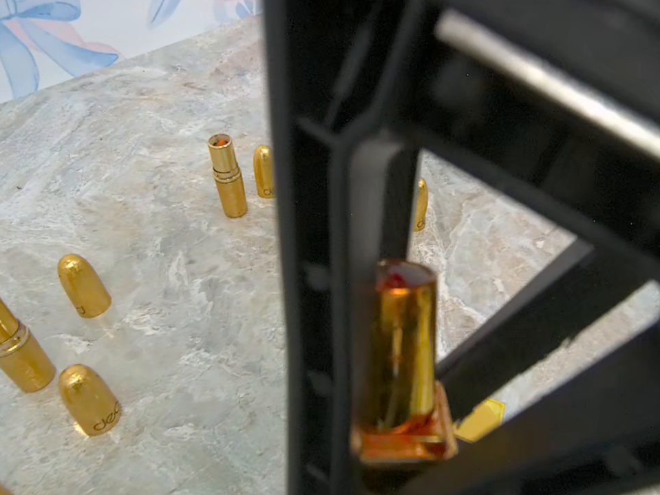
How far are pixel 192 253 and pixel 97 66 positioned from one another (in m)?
0.354

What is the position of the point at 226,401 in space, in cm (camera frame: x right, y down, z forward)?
(-5.5, 7.9, 26.7)

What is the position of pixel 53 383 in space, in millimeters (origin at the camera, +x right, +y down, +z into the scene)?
(-153, 71, 285)

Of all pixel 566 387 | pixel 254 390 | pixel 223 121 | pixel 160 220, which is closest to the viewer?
pixel 566 387

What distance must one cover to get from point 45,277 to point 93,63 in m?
0.332

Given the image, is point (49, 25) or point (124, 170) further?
point (49, 25)

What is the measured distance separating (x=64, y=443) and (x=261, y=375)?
0.332ft

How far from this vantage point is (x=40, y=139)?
1.515 ft

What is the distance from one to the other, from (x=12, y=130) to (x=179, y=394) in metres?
0.343

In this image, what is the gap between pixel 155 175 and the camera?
0.417 metres

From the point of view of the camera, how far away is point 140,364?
0.948 feet

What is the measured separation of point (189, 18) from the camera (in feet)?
2.055

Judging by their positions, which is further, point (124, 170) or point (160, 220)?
point (124, 170)

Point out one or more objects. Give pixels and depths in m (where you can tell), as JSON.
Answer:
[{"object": "lipstick", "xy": [400, 359]}, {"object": "standing tubes", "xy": [5, 343], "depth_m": 0.256}]

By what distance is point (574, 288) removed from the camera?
0.273 feet

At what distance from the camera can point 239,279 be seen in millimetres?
329

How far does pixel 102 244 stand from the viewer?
0.362 metres

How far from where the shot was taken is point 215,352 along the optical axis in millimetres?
290
